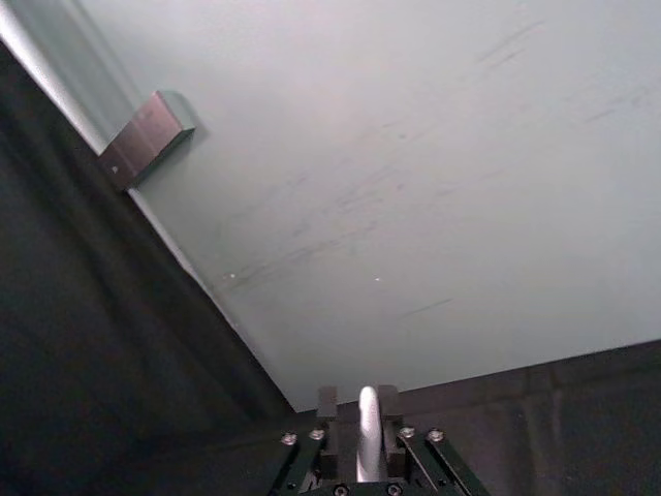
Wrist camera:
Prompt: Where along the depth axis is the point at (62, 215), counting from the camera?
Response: It's about 858 mm away.

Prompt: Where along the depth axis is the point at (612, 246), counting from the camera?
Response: It's about 605 mm away.

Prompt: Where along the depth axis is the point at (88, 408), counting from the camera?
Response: It's about 833 mm away.

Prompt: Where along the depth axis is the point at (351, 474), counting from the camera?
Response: It's about 384 mm away.

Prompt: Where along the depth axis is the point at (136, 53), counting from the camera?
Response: It's about 779 mm away.

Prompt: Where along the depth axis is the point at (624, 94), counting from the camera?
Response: It's about 525 mm away.

